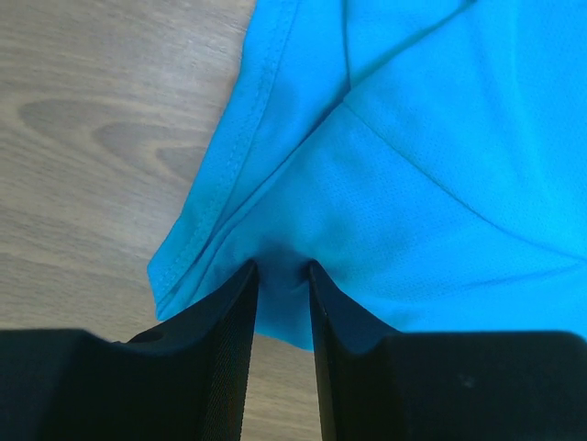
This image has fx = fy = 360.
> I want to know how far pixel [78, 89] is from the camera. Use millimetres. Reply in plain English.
Measured from the camera, pixel [78, 89] is 127 millimetres away.
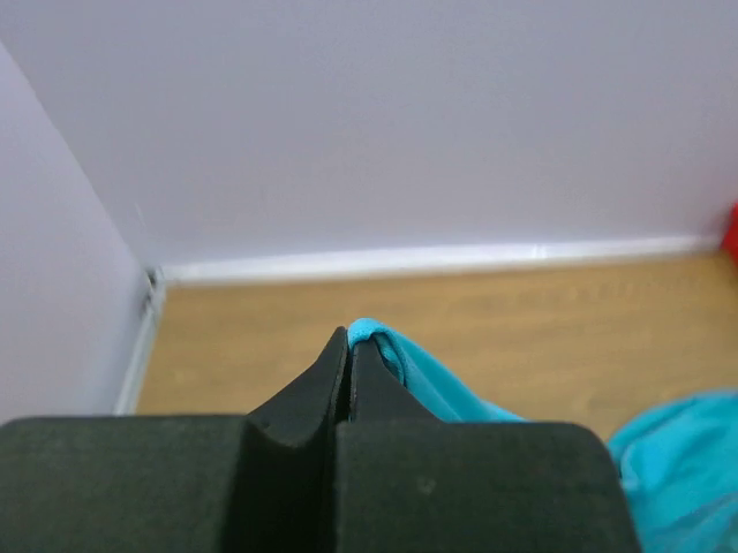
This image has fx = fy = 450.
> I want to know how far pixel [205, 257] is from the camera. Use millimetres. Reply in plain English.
Measured from the camera, pixel [205, 257] is 690 millimetres away.
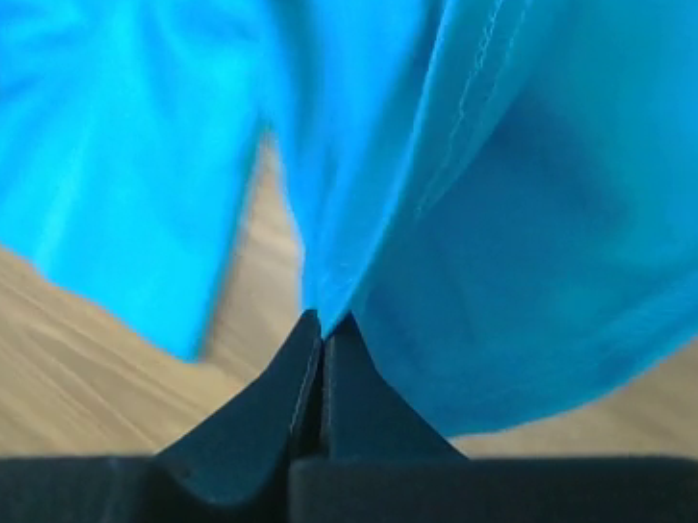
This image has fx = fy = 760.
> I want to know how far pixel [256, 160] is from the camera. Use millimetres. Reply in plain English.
Measured from the camera, pixel [256, 160] is 273 millimetres away.
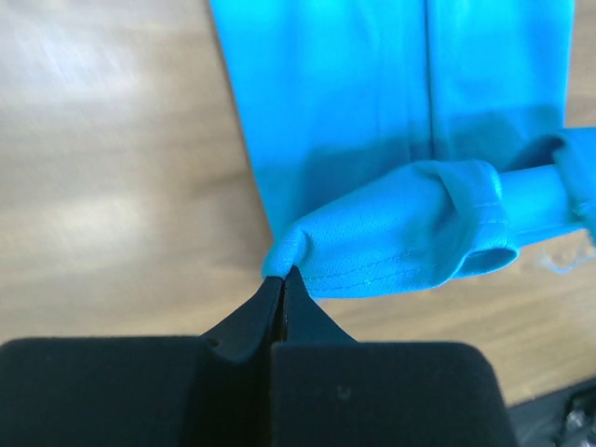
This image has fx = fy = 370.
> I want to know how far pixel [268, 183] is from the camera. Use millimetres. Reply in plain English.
Measured from the camera, pixel [268, 183] is 218 millimetres away.
